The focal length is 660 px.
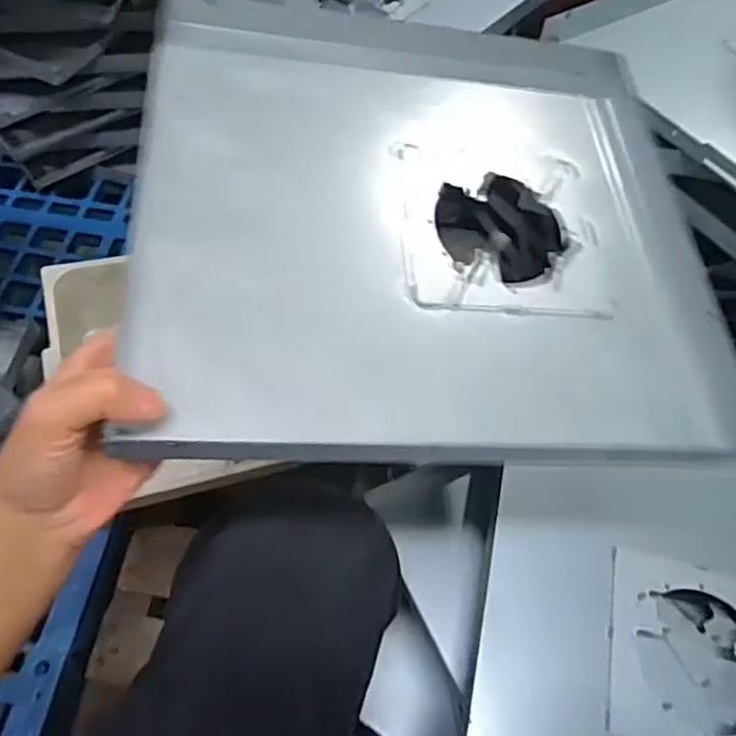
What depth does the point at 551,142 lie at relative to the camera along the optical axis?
19.17 inches

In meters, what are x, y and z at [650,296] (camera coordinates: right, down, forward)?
(0.173, -0.046, 0.414)

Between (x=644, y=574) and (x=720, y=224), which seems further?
(x=720, y=224)

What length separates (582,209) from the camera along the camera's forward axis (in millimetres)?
457

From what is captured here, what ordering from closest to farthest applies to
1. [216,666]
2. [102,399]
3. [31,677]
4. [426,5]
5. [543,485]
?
[102,399], [216,666], [543,485], [31,677], [426,5]

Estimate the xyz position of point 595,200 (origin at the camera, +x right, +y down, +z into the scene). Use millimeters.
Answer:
(157, -118, 460)

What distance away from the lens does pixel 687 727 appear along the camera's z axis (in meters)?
0.476

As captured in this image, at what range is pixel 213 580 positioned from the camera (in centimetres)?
45.0

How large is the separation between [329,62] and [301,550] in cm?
36.3

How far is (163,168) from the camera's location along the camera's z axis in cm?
38.8

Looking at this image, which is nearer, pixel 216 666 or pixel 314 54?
pixel 216 666

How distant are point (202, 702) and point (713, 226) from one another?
565 millimetres

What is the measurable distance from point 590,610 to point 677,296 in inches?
9.73

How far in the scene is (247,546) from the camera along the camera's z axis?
460 millimetres

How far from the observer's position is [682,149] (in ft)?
1.919

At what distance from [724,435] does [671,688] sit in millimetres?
217

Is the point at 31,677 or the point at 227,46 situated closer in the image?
the point at 227,46

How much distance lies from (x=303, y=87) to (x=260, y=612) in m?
0.376

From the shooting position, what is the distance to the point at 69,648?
653mm

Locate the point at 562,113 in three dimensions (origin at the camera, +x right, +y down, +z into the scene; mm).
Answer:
(147, -196, 498)

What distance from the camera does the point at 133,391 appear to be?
1.013 feet

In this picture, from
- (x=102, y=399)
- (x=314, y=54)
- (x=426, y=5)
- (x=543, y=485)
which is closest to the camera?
(x=102, y=399)

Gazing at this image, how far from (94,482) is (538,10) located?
2.253ft
